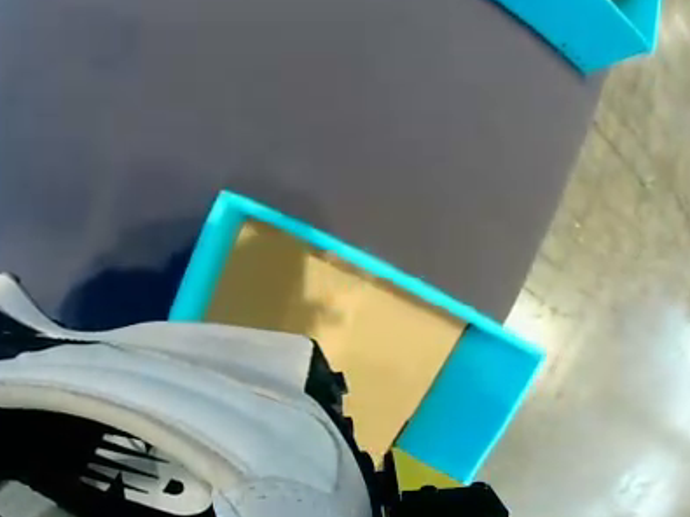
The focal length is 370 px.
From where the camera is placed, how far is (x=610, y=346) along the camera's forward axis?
4.777 feet

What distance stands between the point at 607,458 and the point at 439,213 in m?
2.262

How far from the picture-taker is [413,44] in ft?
1.245

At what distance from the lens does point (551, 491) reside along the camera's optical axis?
1.520m

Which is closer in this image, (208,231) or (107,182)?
(208,231)

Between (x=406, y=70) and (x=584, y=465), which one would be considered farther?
(x=584, y=465)

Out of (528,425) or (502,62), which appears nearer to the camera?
(502,62)

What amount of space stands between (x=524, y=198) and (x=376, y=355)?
0.268 metres

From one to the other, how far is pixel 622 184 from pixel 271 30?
5.656 ft

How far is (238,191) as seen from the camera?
37.1cm

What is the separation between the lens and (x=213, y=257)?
31.1cm

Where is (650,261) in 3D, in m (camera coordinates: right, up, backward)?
(1.595, 0.061, -1.448)

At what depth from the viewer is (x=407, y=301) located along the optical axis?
15.93 inches

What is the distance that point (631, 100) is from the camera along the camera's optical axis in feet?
4.380

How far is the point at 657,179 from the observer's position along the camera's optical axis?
140.6 centimetres

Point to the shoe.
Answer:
(130,413)

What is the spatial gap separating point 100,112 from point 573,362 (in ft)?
6.049

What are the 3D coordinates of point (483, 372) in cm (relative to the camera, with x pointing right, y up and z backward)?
(14.4, -11.6, -35.0)
